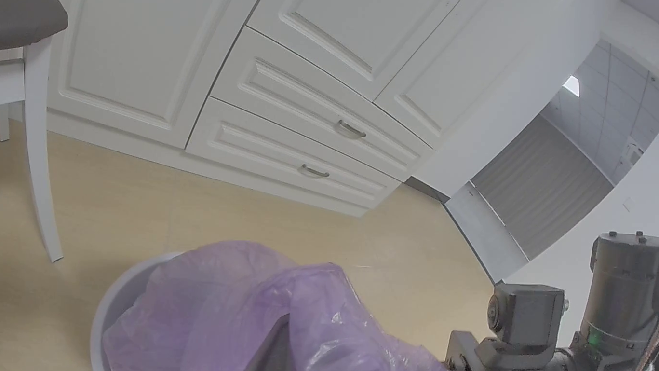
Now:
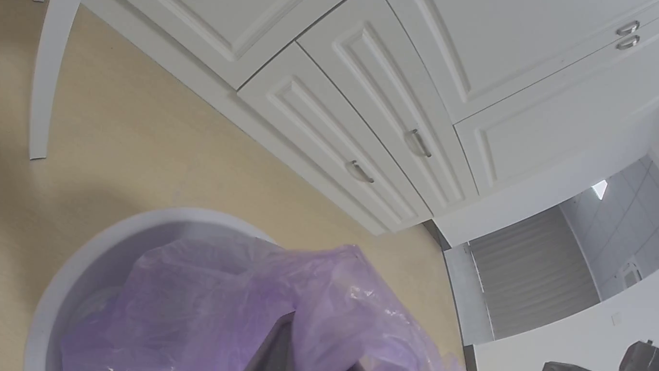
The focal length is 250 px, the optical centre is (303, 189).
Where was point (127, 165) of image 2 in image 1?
[122, 239]
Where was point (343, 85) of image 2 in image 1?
[263, 112]
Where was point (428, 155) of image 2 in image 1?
[364, 135]
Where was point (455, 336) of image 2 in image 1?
[482, 280]
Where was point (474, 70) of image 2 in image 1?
[366, 51]
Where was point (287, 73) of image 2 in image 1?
[215, 121]
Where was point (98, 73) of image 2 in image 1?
[75, 179]
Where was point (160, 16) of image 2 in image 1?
[102, 117]
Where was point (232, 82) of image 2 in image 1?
[177, 144]
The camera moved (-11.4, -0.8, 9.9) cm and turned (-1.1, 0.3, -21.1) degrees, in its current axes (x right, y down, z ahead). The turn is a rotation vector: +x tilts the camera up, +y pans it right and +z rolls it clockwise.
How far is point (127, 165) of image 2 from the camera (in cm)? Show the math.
Same point in image 1: (122, 239)
Lens distortion: too large to triangulate
Depth ≈ 36.2 cm
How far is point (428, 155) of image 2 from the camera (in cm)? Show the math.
Same point in image 1: (364, 135)
Lens distortion: too large to triangulate
Depth ≈ 63.9 cm
